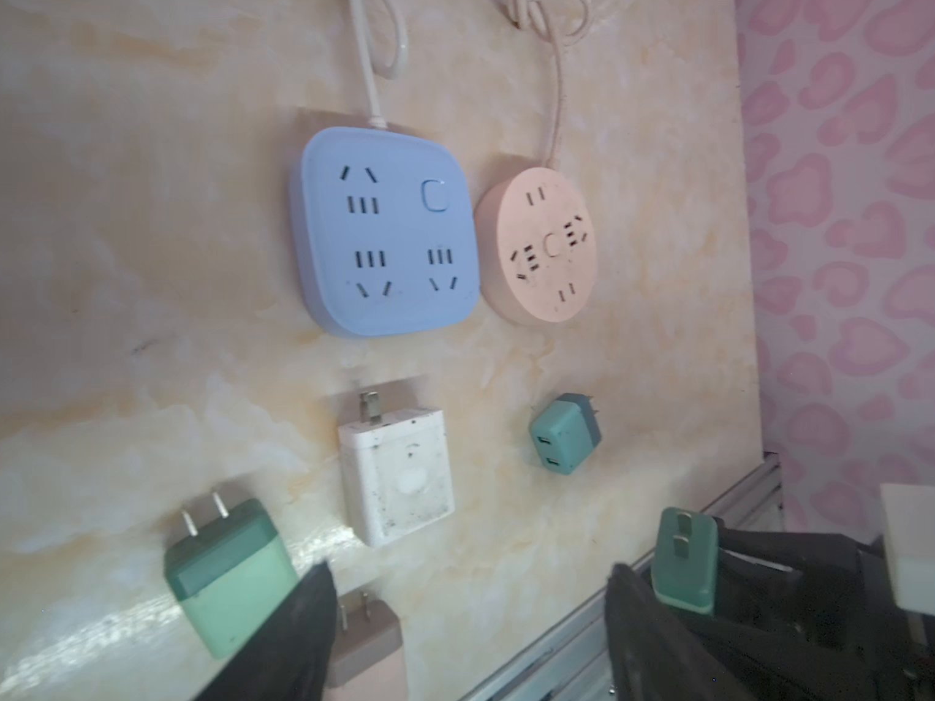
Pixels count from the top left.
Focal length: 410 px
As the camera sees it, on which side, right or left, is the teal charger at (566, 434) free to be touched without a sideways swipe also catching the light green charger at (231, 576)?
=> Right
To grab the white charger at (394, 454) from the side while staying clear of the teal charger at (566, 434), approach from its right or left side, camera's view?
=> Left
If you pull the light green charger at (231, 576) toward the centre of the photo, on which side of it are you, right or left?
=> Right
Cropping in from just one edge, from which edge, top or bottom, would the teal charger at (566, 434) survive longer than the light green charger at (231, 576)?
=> Bottom
